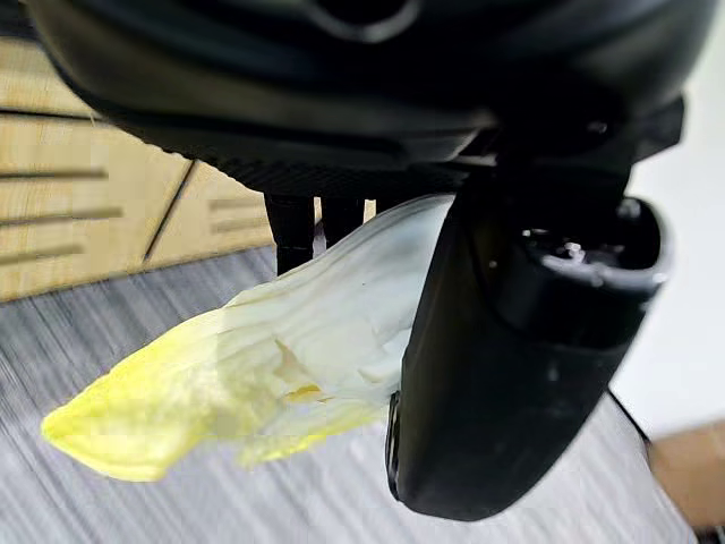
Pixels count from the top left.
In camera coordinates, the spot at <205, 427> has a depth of 115 mm.
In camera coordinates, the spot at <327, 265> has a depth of 102 mm.
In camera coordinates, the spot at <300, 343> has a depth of 106 mm.
